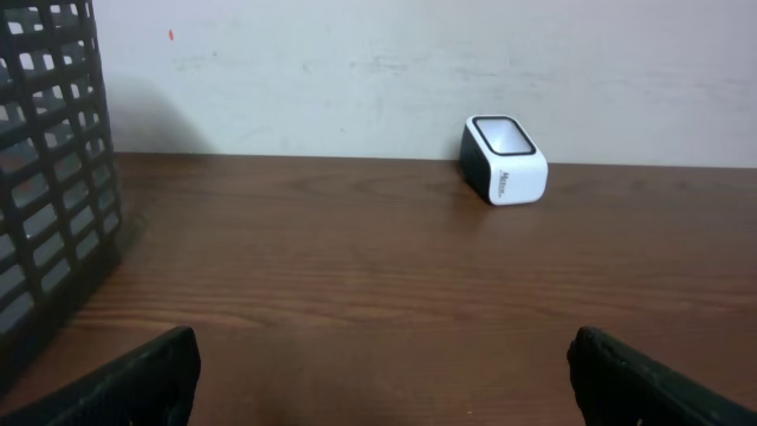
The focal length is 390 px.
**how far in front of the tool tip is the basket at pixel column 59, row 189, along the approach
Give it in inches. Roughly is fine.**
7 in

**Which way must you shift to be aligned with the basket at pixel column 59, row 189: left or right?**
Left

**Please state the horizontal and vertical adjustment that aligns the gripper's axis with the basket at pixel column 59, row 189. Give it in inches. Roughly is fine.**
Left 9 in and down 1 in

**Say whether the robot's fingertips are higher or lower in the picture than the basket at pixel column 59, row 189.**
Lower

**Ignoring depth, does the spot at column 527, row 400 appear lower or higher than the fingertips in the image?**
Lower

